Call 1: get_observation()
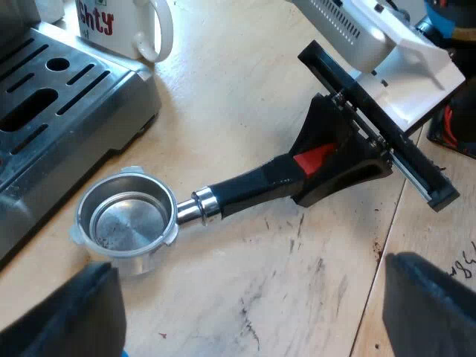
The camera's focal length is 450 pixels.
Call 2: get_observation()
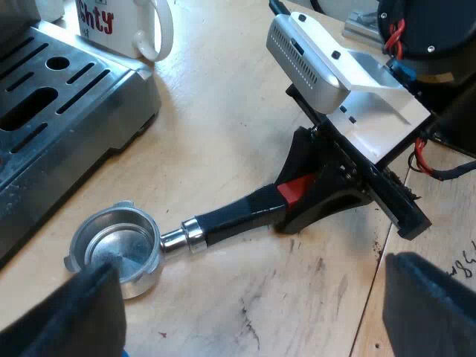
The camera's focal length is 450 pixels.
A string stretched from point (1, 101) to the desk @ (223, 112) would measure 20.2 cm.
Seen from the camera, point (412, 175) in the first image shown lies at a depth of 30.3 cm.
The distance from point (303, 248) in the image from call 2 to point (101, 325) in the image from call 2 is 28.4 cm.
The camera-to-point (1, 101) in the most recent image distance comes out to 34.8 cm.
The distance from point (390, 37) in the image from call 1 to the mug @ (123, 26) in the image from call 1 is 29.5 cm.
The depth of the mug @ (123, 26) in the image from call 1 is 45.8 cm.
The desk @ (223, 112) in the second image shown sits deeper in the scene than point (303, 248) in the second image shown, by 9.0 cm.
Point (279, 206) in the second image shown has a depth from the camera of 35.5 cm.
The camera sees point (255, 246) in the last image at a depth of 36.7 cm.
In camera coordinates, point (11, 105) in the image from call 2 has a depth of 34.7 cm.
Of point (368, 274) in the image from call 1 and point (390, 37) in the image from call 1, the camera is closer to point (390, 37) in the image from call 1.
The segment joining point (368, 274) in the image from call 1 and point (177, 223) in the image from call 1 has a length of 16.6 cm.
